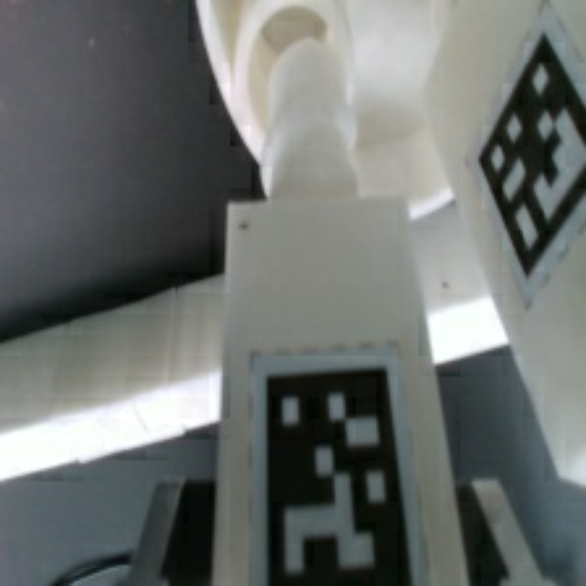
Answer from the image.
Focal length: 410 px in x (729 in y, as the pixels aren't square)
How much farther than point <487, 231> is point <145, 90> from the camera? Tell me briefly.
About 4.4 cm.
How much distance separates the camera from point <37, 160>? Tell me briefly.
Roughly 15.5 cm from the viewpoint.
What distance separates point <53, 153> from point <145, 90>? Tell me briefly.
roughly 4.0 cm
Pick the nearer of point <529, 74> and point <53, 153>. Answer in a sentence.
Point <529, 74> is nearer the lens.
Where along the depth axis is point <456, 255>, counting from the camera? Tell me briefly.
Somewhere near 16.5 cm.
Report the point-to-point distance between point <459, 362> and point <529, 74>. Answer in a sentence.
They're about 14.9 cm apart.
Determine whether point <459, 362> is positioned at a distance of less than 60 cm from the camera.
Yes.
